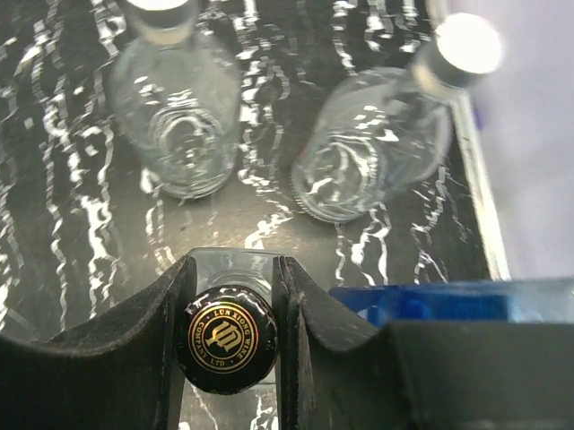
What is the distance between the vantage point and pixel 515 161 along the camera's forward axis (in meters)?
0.442

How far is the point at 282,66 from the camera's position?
16.97 inches

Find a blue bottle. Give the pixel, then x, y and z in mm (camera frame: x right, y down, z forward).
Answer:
(449,300), at (78, 41, 193)

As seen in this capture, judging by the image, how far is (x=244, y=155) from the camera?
40.4 centimetres

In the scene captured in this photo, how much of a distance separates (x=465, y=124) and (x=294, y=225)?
237 millimetres

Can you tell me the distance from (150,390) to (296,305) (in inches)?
1.48

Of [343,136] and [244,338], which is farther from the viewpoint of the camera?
[343,136]

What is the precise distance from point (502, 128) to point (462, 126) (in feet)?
0.138

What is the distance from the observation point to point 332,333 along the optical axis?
0.243ft

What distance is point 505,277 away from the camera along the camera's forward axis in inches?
16.74

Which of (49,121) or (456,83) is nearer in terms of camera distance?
(456,83)

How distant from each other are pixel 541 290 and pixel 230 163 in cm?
25.6

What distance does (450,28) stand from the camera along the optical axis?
19.0cm

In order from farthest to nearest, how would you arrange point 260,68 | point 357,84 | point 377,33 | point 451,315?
point 377,33 > point 260,68 > point 357,84 > point 451,315

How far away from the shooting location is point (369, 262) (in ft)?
1.328

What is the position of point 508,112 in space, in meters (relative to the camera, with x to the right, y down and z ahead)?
(0.242, -0.113, 0.445)

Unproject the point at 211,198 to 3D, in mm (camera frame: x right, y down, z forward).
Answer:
(-77, -17, 389)

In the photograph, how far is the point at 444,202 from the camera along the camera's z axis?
0.432m
